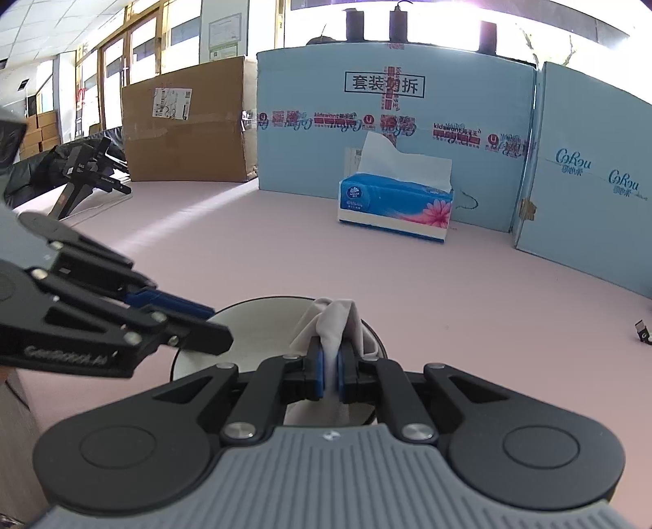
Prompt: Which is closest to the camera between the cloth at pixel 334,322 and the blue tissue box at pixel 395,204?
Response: cloth

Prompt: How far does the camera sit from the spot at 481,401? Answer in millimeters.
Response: 68

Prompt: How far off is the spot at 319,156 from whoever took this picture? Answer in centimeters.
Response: 50.5

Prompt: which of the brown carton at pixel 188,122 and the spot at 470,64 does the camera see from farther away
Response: brown carton at pixel 188,122

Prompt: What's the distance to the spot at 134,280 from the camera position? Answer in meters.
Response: 0.144

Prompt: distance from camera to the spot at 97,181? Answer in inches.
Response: 21.1

